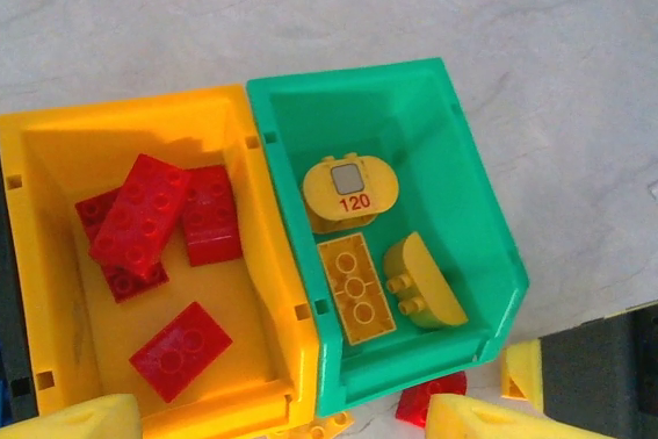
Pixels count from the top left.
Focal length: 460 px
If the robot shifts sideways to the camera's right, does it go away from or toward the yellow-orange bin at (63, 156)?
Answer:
away from
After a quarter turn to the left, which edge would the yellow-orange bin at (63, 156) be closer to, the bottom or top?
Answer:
bottom
